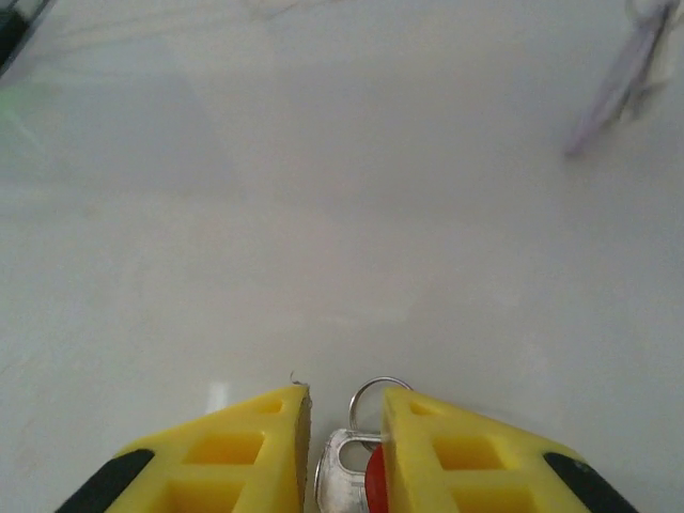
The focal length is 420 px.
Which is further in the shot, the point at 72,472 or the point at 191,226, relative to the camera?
the point at 191,226

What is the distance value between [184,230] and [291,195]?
0.039 meters

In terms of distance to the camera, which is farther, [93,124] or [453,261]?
[93,124]

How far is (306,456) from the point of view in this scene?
0.301 feet

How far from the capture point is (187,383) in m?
0.113

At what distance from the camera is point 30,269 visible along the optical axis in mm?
148

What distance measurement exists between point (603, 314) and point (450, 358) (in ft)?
0.128

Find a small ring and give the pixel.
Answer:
(379, 387)

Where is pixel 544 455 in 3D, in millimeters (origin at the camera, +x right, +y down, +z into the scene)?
(31, 30, 63)

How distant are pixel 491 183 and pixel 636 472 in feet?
0.269

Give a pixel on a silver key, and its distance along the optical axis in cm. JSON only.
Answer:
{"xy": [340, 476], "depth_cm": 9.3}

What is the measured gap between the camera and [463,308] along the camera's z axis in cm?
11.0

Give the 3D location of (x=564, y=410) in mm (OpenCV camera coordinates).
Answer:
(50, 34, 93)

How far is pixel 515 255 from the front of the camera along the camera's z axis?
115mm

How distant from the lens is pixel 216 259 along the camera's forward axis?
0.134m

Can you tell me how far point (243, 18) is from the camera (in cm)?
21.9

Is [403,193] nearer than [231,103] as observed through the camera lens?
Yes

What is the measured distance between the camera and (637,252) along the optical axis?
0.109 metres

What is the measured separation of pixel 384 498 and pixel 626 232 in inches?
3.66
